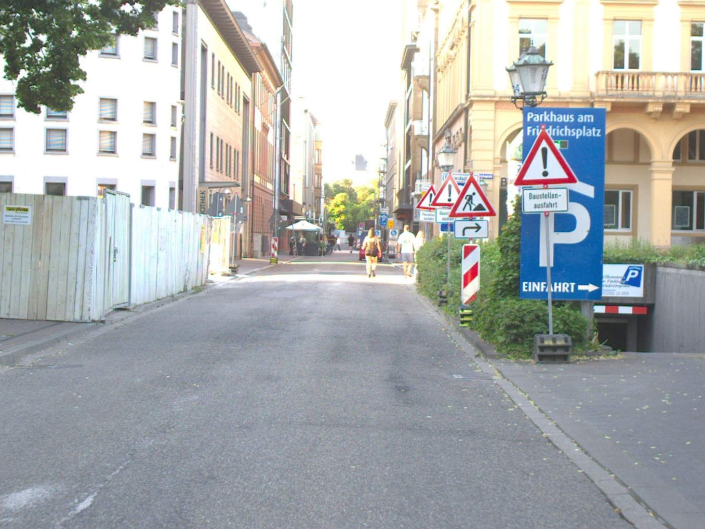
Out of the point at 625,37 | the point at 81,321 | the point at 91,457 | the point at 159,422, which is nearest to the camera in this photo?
the point at 91,457

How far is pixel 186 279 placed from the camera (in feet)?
136

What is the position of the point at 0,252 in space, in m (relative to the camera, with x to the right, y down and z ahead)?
(-5.66, -0.20, 28.50)

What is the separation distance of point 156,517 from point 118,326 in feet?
63.4

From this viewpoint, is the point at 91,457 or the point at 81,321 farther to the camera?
the point at 81,321

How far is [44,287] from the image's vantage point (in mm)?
28494

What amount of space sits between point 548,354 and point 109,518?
14.2 metres

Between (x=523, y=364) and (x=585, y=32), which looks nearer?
(x=523, y=364)

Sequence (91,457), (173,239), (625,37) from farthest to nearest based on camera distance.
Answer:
(625,37), (173,239), (91,457)

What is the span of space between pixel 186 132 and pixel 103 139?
13.8 feet

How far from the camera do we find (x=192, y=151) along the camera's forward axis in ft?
228

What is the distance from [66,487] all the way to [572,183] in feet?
43.5

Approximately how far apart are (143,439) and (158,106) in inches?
2138

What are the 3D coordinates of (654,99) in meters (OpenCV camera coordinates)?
(12.19, -6.60, 72.17)

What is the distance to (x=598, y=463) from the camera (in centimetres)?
1297

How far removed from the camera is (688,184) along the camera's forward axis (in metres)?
73.5

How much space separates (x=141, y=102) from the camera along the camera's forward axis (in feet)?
218

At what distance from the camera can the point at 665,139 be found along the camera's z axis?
241ft

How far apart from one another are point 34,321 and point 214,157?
46.5m

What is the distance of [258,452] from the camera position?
12.9m

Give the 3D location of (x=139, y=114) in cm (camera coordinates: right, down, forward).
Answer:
(-797, -559, 6644)

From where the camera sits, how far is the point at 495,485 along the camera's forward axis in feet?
38.0

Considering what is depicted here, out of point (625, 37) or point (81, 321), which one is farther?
point (625, 37)
